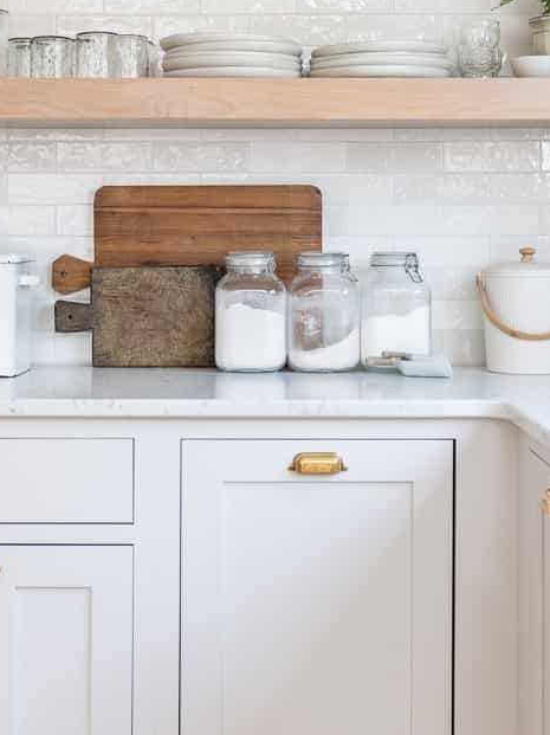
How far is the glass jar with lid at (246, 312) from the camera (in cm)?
333.2
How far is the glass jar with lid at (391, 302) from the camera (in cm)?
341.2
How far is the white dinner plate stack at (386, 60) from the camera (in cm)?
335.2
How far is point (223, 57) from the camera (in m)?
3.361
